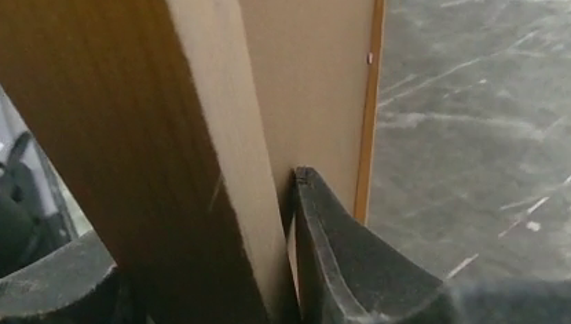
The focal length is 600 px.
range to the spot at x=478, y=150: 41 cm
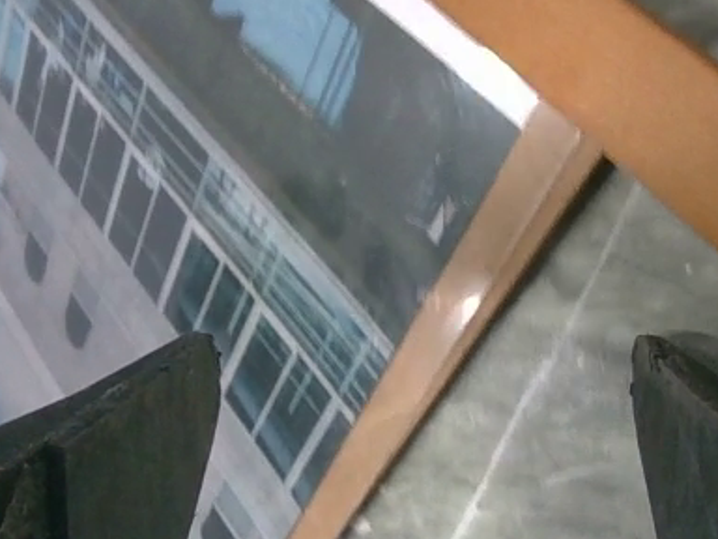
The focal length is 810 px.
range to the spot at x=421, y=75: 17 cm
